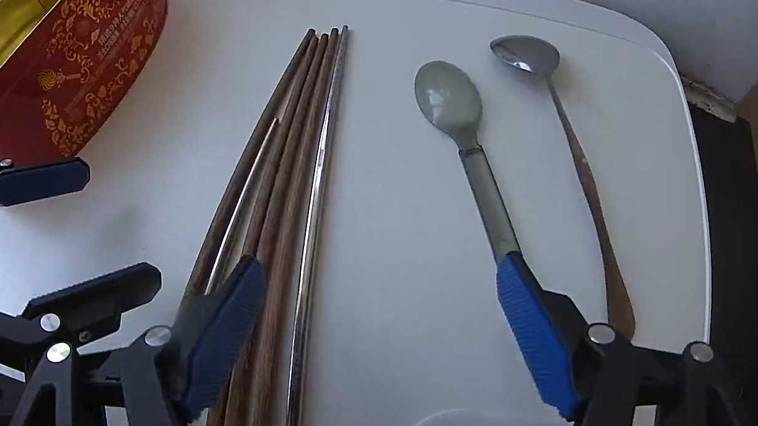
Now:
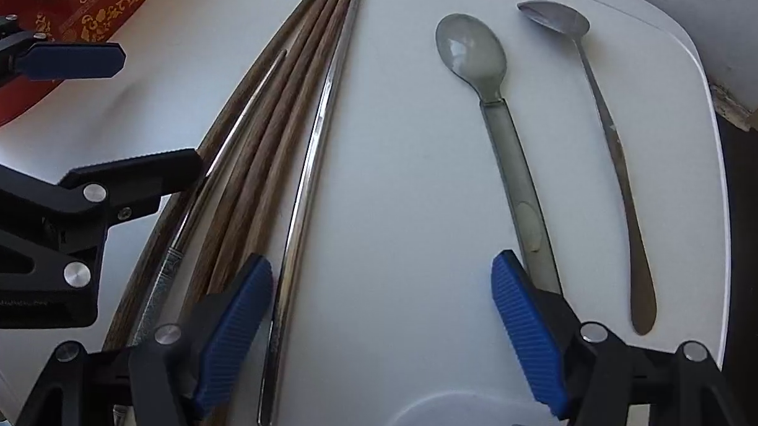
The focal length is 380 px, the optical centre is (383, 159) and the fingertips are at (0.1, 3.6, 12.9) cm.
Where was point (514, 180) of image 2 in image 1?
[494, 221]
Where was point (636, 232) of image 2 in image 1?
[611, 259]
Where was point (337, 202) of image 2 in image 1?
[338, 259]
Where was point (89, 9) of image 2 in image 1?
[91, 87]
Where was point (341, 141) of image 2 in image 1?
[337, 205]
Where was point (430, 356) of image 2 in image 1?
[432, 381]
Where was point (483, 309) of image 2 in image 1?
[481, 334]
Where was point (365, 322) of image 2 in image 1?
[373, 357]
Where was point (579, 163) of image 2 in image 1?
[554, 198]
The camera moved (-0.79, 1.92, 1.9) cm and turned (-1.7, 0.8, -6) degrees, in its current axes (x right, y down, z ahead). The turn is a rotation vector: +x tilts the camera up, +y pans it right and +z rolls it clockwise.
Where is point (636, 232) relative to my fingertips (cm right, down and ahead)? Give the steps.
Match in image 1: (611, 259)
Lens distortion: too large to triangulate
Estimated depth ≈ 12.3 cm
Right of the camera ≈ 9.9 cm
Down from the camera ≈ 2.9 cm
Offset = (right, down, depth) − fingertips = (9.9, 2.9, 12.3) − (0.1, 3.6, 12.9) = (9.8, -0.7, -0.6) cm
Between the fingers? no
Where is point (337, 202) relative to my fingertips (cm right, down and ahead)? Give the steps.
Match in image 1: (338, 259)
Lens distortion: small
With the camera's turn undone = (338, 259) rotated by (1.7, -0.8, 6) degrees = (323, 242)
Parallax in y = 242 − 202 = 40 px
Pixels from centre = 242 − 159 = 83 px
Depth = (focal length × move down − pixels from centre × move ahead) ÷ parallax = (380 × 1.92 − 83 × 1.9) ÷ 40 = (729.6 − 157.7) ÷ 40 = 571.9 ÷ 40 = 14.3 cm
Right of the camera = (x − centre x) × depth ÷ focal length = (337 − 383) × 14.3 ÷ 380 = -1.7 cm
Down from the camera = (y − centre y) × depth ÷ focal length = (202 − 159) × 14.3 ÷ 380 = 1.6 cm
Offset = (right, down, depth) − fingertips = (-1.7, 1.6, 14.3) − (0.1, 3.6, 12.9) = (-1.8, -2.0, 1.4) cm
Between the fingers? no
